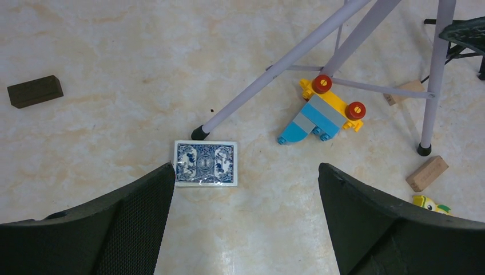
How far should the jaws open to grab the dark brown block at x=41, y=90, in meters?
0.032 m.

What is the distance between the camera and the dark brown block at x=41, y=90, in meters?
0.348 m.

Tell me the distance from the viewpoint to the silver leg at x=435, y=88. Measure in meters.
0.306 m.

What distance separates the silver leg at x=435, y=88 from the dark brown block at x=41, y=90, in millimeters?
530 mm.

